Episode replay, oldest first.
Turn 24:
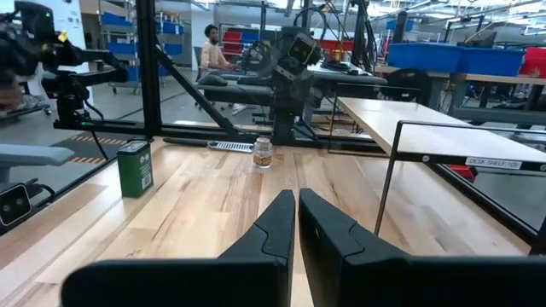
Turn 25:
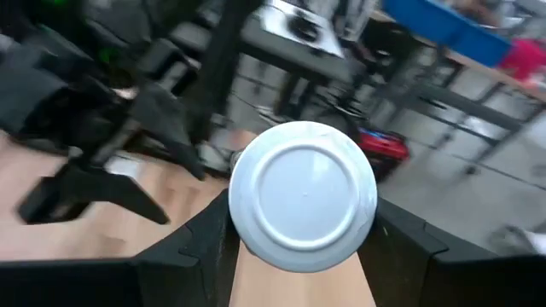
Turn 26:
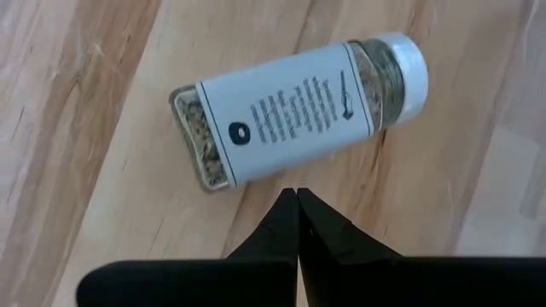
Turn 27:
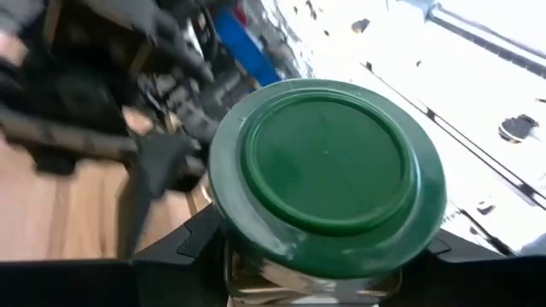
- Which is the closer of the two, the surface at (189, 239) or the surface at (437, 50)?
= surface at (189, 239)
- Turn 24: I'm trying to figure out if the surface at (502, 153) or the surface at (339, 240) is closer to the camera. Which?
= surface at (339, 240)
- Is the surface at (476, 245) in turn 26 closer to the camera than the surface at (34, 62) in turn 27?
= No.
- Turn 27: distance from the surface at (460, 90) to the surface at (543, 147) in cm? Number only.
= 102.9
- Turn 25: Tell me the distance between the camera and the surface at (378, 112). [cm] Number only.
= 279.7
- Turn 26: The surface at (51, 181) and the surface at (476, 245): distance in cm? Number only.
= 25.3
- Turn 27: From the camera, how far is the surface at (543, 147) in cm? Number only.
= 298.5
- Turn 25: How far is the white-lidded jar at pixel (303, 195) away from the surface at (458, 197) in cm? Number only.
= 315.9
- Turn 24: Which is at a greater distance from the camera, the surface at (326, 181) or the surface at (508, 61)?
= surface at (508, 61)
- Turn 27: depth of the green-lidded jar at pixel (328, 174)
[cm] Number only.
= 6.0
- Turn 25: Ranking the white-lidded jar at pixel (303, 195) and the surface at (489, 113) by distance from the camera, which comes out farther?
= surface at (489, 113)
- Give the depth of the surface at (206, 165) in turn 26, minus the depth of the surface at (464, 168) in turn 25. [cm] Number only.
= -306.0
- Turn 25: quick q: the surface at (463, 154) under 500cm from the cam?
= Yes.
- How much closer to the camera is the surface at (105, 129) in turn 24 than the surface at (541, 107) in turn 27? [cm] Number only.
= 216.6
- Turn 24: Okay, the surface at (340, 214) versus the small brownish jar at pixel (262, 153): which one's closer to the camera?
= surface at (340, 214)
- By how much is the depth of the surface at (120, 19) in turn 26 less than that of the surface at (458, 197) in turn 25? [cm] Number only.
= 251.9
